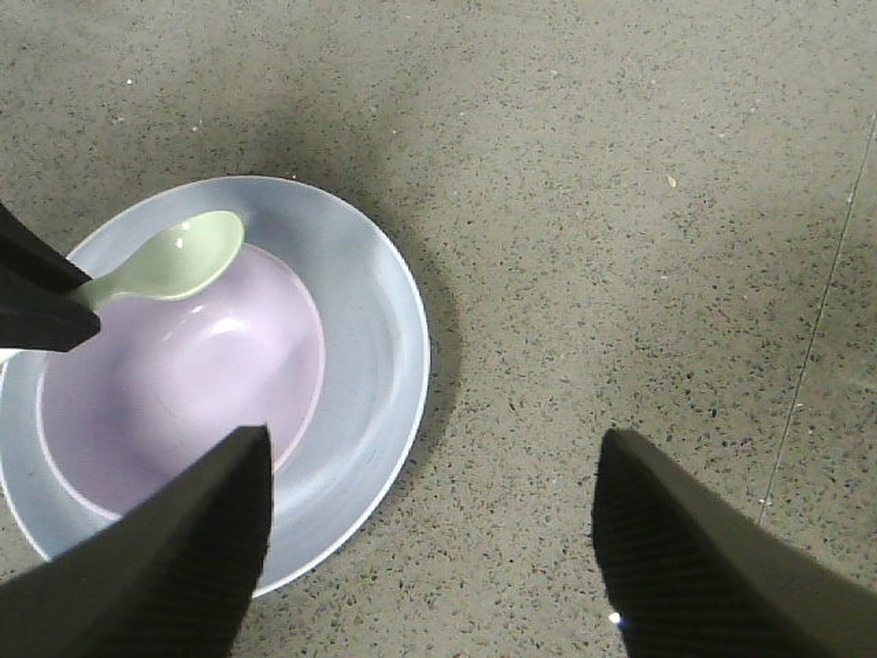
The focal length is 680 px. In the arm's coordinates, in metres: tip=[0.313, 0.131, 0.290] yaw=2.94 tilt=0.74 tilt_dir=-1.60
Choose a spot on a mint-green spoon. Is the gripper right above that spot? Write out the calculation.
Mint-green spoon: at (184, 257)
Where the gripper would land: (497, 534)
Error right in the image ≈ -0.121 m
Error up in the image ≈ 0.104 m
Image right, in the arm's axes = (cos(yaw), sin(yaw)) = (cos(2.94), sin(2.94)) = (-0.980, 0.200)
Image up, in the arm's axes = (-sin(yaw), cos(yaw)) = (-0.200, -0.980)
Move = error right * image right + error up * image up = -0.121 * (-0.980, 0.200) + 0.104 * (-0.200, -0.980) = (0.098, -0.126) m
New position = tip + move = (0.313, 0.131) + (0.098, -0.126) = (0.411, 0.005) m
Distance to move = sqrt(0.098^2 + (-0.126)^2) = 0.160 m
Lined up (within 0.02 m)? 0.160 >= 0.02, so no
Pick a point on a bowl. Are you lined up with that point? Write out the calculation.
Bowl: at (343, 466)
Where the gripper would land: (497, 534)
Error right in the image ≈ -0.074 m
Error up in the image ≈ 0.031 m
Image right, in the arm's axes = (cos(yaw), sin(yaw)) = (cos(2.94), sin(2.94)) = (-0.980, 0.200)
Image up, in the arm's axes = (-sin(yaw), cos(yaw)) = (-0.200, -0.980)
Move = error right * image right + error up * image up = -0.074 * (-0.980, 0.200) + 0.031 * (-0.200, -0.980) = (0.066, -0.045) m
New position = tip + move = (0.313, 0.131) + (0.066, -0.045) = (0.379, 0.086) m
Distance to move = sqrt(0.066^2 + (-0.045)^2) = 0.080 m
Lined up (within 0.02 m)? 0.080 >= 0.02, so no
